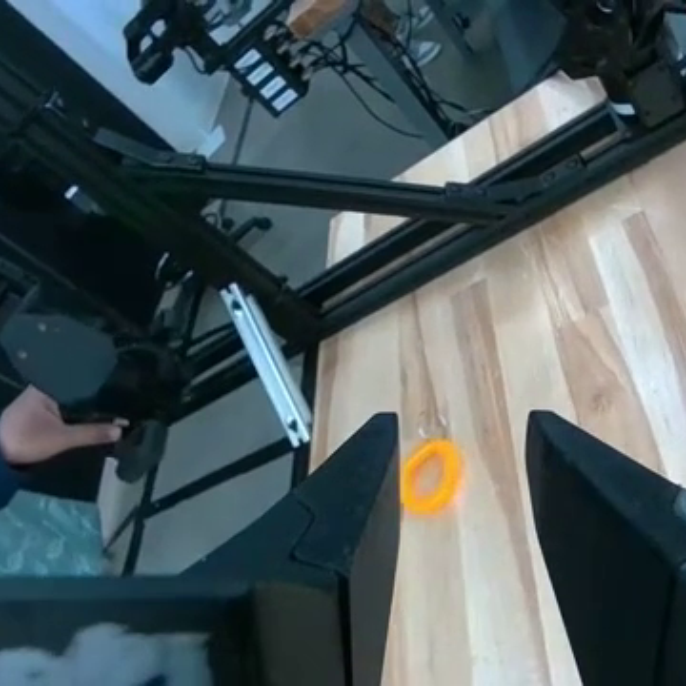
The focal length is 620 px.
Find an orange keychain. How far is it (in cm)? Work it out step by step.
Position in the image: (422, 504)
Edge pixels: (431, 441), (431, 513)
Size in the image = 513 - 441 = 72 px
Actual size ~ 5.1 cm
Depth = focal length * actual size / size in the image = 620 * 5.1 / 72 = 43.9 cm
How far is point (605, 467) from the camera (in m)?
0.08
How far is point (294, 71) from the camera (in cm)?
157.3
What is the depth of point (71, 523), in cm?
219.7
